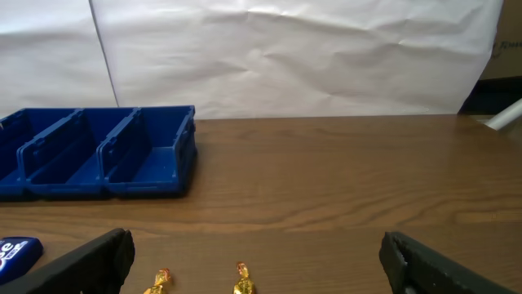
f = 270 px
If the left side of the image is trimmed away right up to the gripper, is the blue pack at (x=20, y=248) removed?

yes

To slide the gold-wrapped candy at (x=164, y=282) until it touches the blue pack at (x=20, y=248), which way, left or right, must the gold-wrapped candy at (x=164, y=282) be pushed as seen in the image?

left

